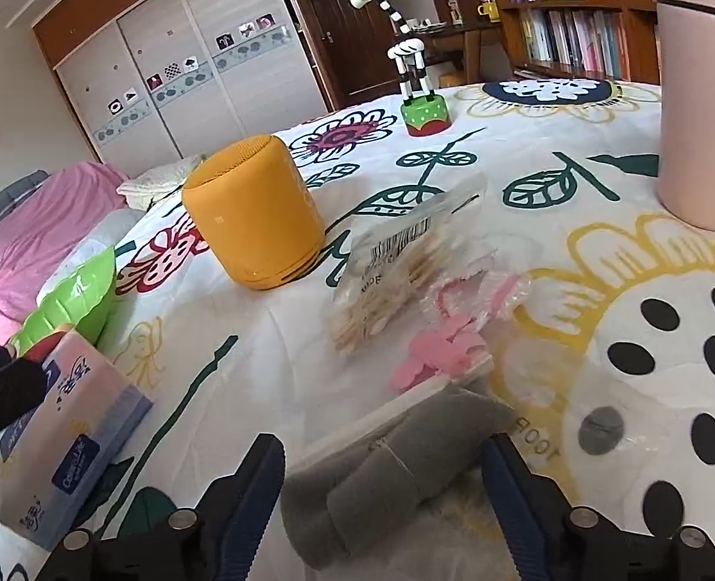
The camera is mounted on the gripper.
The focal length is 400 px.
3D dist the spot at 299,60 to the spot at 371,501	143.8 inches
more remote of the spot at 439,54 and the spot at 502,264	the spot at 439,54
depth order the spot at 237,541 vs the spot at 371,501 - farther	the spot at 371,501
the spot at 571,207 camera distance	8.2 inches
the spot at 571,207 to the spot at 237,541 straight line	9.1 inches
depth at the spot at 138,98	118.3 inches
depth reading for the spot at 299,60	119.8 inches
